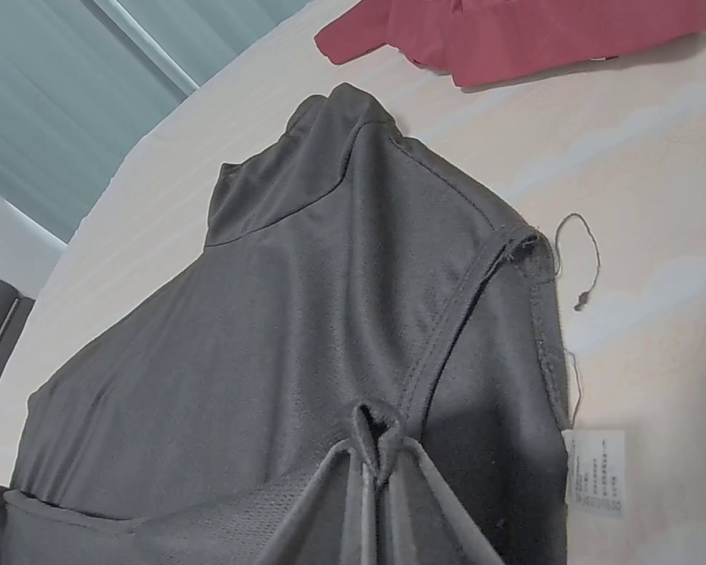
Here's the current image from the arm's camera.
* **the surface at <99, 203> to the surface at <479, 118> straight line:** 122.9 cm.
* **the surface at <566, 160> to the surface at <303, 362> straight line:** 15.2 cm.
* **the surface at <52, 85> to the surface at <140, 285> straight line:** 183.0 cm.
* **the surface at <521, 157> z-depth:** 16.5 cm.
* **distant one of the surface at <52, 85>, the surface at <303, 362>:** The surface at <52, 85>.
